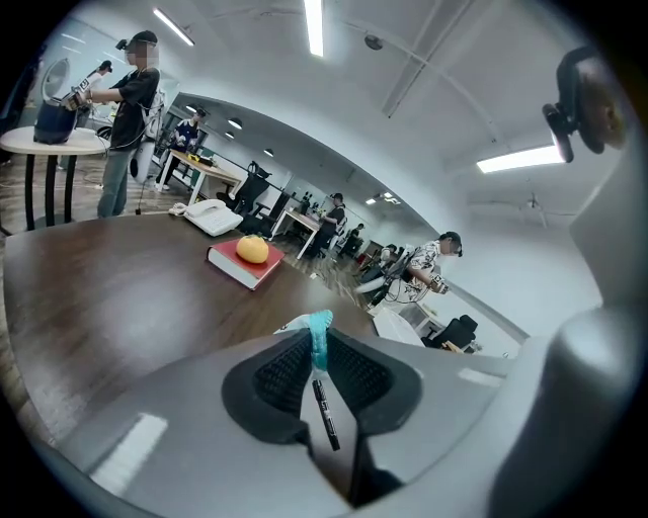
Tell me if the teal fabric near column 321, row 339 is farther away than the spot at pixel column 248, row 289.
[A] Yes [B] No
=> [B] No
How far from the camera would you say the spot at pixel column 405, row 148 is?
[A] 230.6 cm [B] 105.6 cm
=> [A] 230.6 cm
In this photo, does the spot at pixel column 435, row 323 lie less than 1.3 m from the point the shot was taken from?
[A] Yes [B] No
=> [B] No
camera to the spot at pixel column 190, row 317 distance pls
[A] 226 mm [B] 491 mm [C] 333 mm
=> [A] 226 mm
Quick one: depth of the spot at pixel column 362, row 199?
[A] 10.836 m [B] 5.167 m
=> [B] 5.167 m
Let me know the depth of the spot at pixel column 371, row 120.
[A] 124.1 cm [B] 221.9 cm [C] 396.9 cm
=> [B] 221.9 cm
